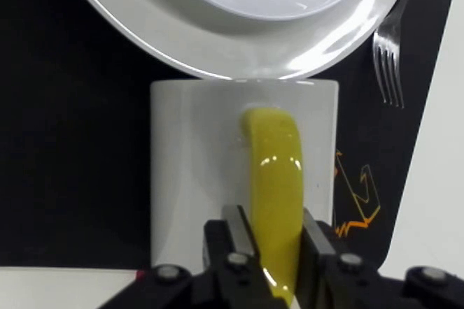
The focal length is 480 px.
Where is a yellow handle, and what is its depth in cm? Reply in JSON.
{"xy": [278, 174], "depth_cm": 14.9}
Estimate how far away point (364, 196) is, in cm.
32.7
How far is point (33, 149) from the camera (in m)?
0.219
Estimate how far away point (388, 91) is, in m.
0.310
